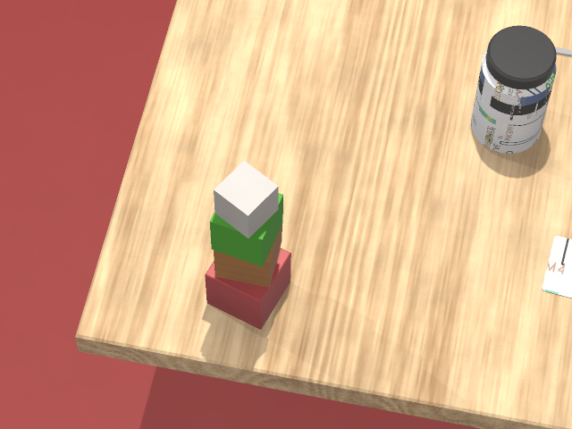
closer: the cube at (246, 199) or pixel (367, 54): cube at (246, 199)
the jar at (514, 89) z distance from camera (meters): 1.33
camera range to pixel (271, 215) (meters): 1.22
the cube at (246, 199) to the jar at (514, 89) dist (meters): 0.27
